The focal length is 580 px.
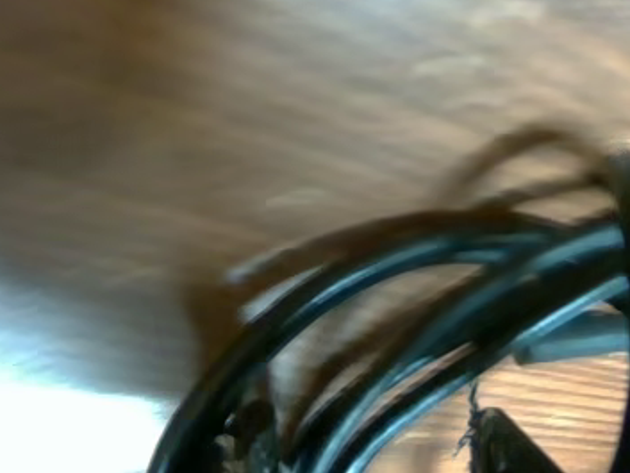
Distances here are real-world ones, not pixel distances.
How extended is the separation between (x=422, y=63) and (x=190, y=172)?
1.32 inches

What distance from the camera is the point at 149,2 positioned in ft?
0.217

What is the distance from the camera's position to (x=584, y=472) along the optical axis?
136 mm

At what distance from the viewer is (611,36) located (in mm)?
79

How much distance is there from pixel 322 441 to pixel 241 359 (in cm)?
2.4

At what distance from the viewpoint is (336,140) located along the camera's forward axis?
0.079 m

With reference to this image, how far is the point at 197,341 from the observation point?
0.300 feet

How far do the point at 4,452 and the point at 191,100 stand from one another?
0.063 metres

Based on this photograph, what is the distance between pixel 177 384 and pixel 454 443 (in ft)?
0.194

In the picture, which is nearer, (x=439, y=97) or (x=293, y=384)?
(x=439, y=97)

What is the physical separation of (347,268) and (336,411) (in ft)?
0.091

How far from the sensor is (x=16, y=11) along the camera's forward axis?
64mm

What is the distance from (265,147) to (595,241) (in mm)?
53

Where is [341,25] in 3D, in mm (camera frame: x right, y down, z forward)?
(3, -26, 71)

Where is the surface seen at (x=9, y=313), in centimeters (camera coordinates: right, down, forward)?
(-4.0, 1.0, 8.3)

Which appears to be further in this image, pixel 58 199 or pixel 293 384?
pixel 293 384

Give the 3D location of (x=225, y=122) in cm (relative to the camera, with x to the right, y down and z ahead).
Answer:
(-1.1, -1.4, 7.5)

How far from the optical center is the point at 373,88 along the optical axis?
76mm

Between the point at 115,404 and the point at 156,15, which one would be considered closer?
the point at 156,15

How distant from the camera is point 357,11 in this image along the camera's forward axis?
0.071m

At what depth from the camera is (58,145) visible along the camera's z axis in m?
0.072
